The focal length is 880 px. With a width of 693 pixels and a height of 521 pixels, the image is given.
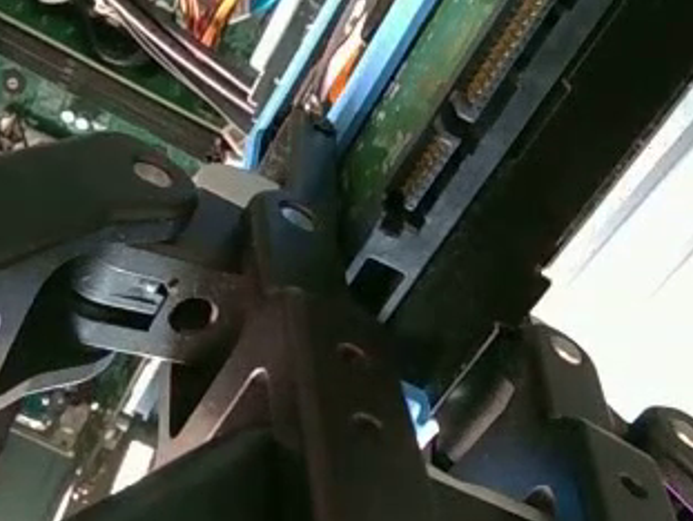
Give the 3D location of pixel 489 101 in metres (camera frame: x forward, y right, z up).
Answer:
(0.111, 0.018, 0.020)

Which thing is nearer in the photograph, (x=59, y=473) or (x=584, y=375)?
(x=584, y=375)

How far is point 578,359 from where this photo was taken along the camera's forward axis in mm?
127

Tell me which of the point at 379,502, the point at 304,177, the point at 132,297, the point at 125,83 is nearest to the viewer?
the point at 379,502

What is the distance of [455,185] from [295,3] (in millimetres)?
156

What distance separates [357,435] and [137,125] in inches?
13.84

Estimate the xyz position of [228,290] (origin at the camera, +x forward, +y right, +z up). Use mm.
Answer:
(111, -15, -4)

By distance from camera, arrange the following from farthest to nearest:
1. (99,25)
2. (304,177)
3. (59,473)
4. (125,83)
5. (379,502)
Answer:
(59,473)
(125,83)
(99,25)
(304,177)
(379,502)

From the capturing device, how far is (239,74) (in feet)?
1.08

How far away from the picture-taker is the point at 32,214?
0.311 feet

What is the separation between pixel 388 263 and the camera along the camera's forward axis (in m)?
0.12

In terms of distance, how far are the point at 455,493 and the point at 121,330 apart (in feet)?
0.15

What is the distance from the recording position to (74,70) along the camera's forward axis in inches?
15.62

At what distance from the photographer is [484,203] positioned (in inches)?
4.59

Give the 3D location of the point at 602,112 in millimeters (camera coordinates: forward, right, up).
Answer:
(110, 31, 18)

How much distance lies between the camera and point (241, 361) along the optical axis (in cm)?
10.1

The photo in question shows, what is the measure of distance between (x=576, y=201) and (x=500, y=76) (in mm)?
19

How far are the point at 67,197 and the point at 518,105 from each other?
2.17 inches

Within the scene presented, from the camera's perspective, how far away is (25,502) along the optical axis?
1.413 ft

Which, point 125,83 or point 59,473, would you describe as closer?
point 125,83

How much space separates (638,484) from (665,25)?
0.05 m

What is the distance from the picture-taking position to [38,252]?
0.09 metres
